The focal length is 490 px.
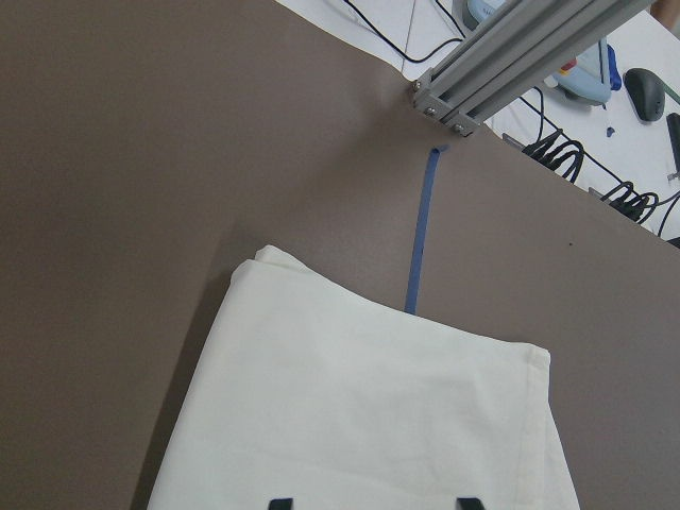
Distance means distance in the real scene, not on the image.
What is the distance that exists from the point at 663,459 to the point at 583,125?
0.493 meters

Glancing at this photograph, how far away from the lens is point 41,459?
0.804 ft

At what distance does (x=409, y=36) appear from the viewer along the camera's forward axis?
2.104ft

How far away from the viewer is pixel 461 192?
0.457 meters

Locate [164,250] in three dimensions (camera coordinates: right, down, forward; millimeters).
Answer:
(-109, -5, 306)

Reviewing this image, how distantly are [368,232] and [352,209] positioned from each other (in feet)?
0.071

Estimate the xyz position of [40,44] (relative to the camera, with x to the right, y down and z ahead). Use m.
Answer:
(-0.186, -0.133, 0.305)

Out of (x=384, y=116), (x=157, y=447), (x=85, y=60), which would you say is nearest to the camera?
(x=157, y=447)

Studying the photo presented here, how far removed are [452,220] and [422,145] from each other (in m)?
0.074

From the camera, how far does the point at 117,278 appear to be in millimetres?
288

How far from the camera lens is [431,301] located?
40.2 cm

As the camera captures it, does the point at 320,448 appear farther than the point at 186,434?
Yes

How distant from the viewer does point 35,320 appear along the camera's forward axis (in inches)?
10.30

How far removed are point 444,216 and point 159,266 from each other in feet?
0.811

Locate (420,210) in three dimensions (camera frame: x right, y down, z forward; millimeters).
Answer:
(68, -40, 424)

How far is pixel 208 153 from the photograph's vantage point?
34.1 centimetres

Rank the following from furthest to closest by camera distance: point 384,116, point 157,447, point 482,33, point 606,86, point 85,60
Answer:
1. point 606,86
2. point 384,116
3. point 482,33
4. point 85,60
5. point 157,447

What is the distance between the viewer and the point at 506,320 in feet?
1.438

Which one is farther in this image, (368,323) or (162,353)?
(368,323)

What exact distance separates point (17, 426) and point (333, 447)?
7.05 inches

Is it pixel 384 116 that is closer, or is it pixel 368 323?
pixel 368 323

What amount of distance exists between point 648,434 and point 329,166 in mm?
415

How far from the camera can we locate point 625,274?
55.2 cm
